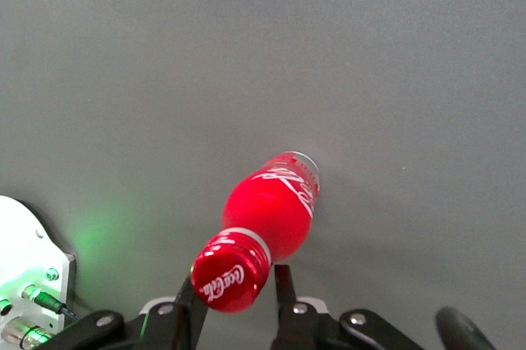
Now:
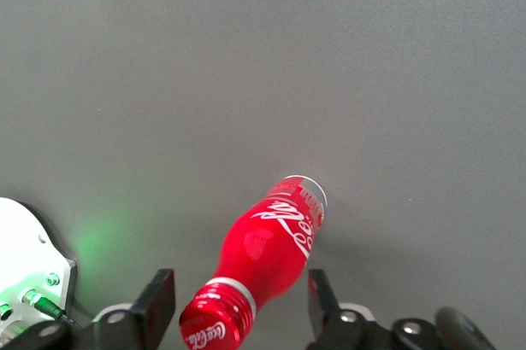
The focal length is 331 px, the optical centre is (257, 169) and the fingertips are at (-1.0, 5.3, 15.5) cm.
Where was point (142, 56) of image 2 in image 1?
[129, 43]
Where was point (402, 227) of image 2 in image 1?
[397, 196]
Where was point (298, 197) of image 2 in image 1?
[295, 166]
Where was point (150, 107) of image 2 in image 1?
[141, 94]
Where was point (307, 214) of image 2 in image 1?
[306, 179]
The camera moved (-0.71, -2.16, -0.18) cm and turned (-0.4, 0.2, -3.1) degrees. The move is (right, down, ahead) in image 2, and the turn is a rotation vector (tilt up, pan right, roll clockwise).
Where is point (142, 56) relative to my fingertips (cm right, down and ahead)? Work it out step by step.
In image 1: (129, 43)
Lens distortion: small
With the camera's turn undone = (129, 43) rotated by (0.4, -0.2, 3.1) degrees = (134, 33)
Parallax in y = 33 - 56 = -23 px
Pixels from centre = 33 - 169 = -136 px
Depth = (focal length · move down - pixels from centre · move ahead) / parallax = (331 · (-2.16) - (-136) · (-0.18)) / (-23) = (-714.96 - 24.48) / (-23) = -739.44 / (-23) = 32.1 cm
Right of the camera = (x - centre x) · depth / focal length = (142 - 257) · 32.1 / 331 = -11.2 cm
Down from the camera = (y - centre y) · depth / focal length = (56 - 169) · 32.1 / 331 = -11.0 cm
From the fingertips = (right, down, depth) - fingertips = (-11.2, -11.0, 32.1) - (-1.0, 5.3, 15.5) = (-10.2, -16.3, 16.6) cm
Would closing now pinch that exact spot? no
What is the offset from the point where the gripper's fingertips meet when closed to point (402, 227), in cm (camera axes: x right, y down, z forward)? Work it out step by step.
In image 1: (397, 196)
Lens distortion: small
With the camera's turn undone = (397, 196) rotated by (0.4, -0.2, 3.1) degrees = (394, 201)
Parallax in y = 201 - 227 = -26 px
Pixels from centre = 201 - 169 = 32 px
Depth = (focal length · move down - pixels from centre · move ahead) / parallax = (331 · (-2.16) - 32 · (-0.18)) / (-26) = (-714.96 - (-5.76)) / (-26) = -709.2 / (-26) = 27.3 cm
Right of the camera = (x - centre x) · depth / focal length = (402 - 257) · 27.3 / 331 = 12.0 cm
Down from the camera = (y - centre y) · depth / focal length = (227 - 169) · 27.3 / 331 = 4.8 cm
From the fingertips = (right, down, depth) - fingertips = (12.0, 4.8, 27.3) - (-1.0, 5.3, 15.5) = (13.0, -0.5, 11.8) cm
Would closing now pinch that exact spot? no
